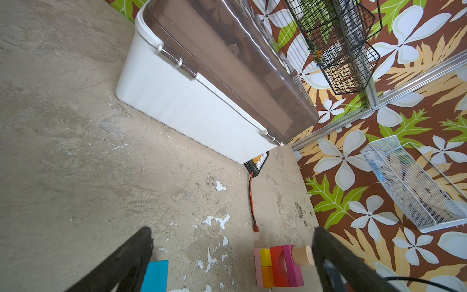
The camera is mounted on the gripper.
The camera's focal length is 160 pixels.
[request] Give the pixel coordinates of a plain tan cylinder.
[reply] x=302, y=255
